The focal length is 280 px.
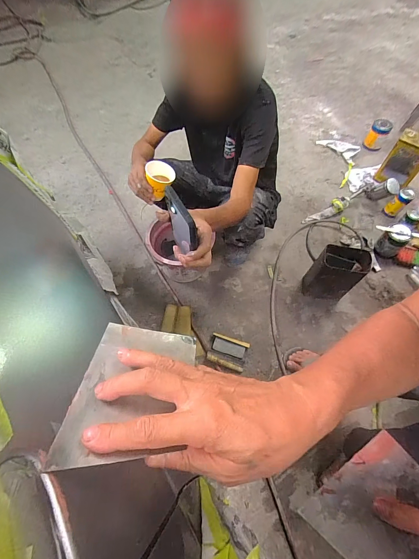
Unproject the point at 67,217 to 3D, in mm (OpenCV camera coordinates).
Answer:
(-448, -193, 883)

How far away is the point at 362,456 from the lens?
32.7 cm

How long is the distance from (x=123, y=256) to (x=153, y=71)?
4.734 ft

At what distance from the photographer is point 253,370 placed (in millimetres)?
1067

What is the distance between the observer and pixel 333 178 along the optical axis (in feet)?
5.06

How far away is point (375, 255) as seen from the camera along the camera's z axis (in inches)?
50.68

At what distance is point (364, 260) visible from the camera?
41.19 inches

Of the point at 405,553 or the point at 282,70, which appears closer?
the point at 405,553

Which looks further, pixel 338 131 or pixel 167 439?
pixel 338 131

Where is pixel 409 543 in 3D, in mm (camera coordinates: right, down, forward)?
(188, 248, 263)

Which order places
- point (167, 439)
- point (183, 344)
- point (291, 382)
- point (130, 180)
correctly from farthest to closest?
point (130, 180)
point (183, 344)
point (291, 382)
point (167, 439)

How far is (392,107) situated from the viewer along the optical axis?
72.90 inches

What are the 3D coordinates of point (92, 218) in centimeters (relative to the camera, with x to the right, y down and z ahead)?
(-59.2, -30.6, 141.3)

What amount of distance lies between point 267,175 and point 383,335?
0.93 meters

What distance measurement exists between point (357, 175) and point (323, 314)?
2.718 ft

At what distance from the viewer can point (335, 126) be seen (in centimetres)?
180.4

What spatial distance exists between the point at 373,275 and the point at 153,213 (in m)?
1.05

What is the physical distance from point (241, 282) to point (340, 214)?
2.030 ft

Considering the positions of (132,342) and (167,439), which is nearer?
(167,439)

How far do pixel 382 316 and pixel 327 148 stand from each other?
1.66m

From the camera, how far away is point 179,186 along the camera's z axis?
42.11 inches

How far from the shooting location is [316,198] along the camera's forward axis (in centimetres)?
147.2

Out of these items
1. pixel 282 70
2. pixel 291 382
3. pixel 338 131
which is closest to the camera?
pixel 291 382
